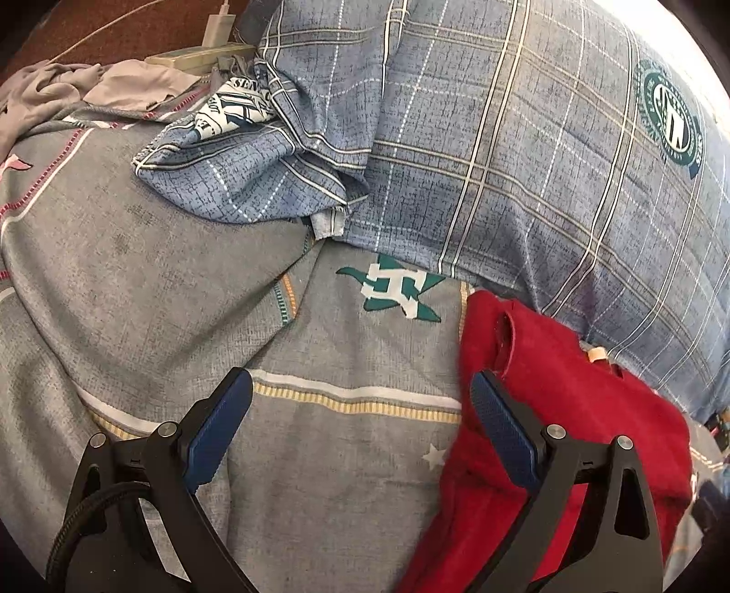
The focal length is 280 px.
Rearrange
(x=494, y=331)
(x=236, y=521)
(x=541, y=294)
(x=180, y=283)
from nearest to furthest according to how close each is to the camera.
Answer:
(x=236, y=521)
(x=180, y=283)
(x=494, y=331)
(x=541, y=294)

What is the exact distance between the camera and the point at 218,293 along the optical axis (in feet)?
0.56

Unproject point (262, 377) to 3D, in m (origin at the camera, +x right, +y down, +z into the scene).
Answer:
(-0.065, 0.051, 0.172)

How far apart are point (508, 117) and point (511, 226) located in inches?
4.23

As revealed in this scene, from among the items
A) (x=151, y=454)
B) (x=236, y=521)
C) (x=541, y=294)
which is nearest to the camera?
(x=151, y=454)

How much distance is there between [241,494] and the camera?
115 millimetres

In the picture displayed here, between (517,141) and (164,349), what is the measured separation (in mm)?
324

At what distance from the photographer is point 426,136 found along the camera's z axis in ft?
0.75

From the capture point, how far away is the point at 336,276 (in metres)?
0.26

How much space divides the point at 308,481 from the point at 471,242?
249mm

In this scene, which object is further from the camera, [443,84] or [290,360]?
[443,84]

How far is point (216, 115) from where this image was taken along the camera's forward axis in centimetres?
15.8

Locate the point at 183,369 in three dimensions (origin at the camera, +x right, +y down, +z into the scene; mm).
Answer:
(-107, 43, 141)

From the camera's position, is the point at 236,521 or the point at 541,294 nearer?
the point at 236,521

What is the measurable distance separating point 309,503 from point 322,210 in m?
0.23

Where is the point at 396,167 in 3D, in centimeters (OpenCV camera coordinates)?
(3.4, -12.6, 24.9)

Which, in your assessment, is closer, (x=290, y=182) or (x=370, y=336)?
(x=370, y=336)

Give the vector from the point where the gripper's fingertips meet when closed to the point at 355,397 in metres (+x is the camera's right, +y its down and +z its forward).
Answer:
(-0.003, 0.027, 0.039)

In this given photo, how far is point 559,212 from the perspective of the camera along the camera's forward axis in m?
0.22

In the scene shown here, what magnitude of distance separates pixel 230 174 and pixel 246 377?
0.15m

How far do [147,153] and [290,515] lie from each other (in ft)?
0.80

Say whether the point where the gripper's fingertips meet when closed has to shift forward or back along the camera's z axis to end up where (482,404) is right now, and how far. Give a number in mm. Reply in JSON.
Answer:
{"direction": "back", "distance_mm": 41}

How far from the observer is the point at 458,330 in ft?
0.74

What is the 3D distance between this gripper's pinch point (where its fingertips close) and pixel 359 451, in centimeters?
5.6

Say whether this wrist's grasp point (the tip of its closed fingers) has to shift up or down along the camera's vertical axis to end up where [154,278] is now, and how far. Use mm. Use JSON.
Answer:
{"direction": "up", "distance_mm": 47}

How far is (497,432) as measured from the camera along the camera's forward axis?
7.6cm

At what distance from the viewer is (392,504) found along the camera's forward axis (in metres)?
0.13
